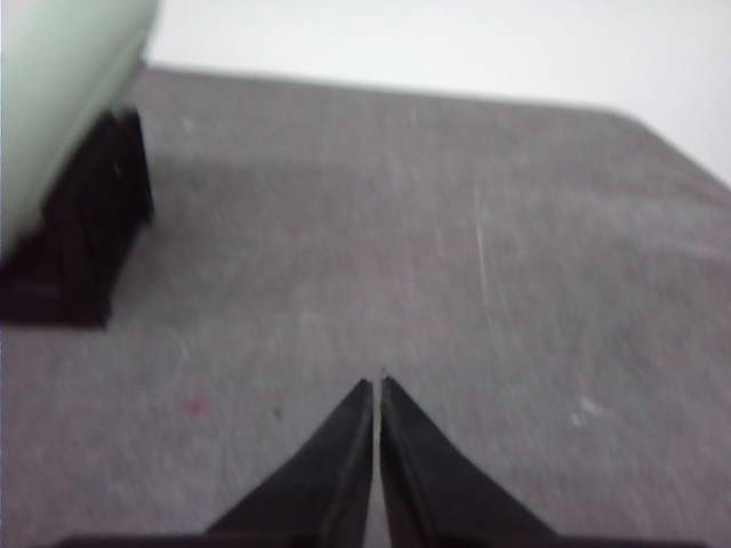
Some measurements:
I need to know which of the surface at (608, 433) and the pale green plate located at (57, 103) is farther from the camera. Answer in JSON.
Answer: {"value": "surface at (608, 433)"}
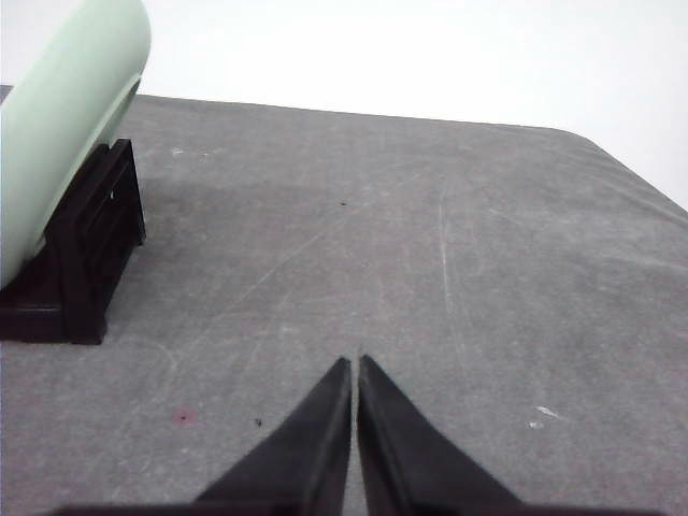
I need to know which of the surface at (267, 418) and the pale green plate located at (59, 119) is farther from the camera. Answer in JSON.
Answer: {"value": "surface at (267, 418)"}
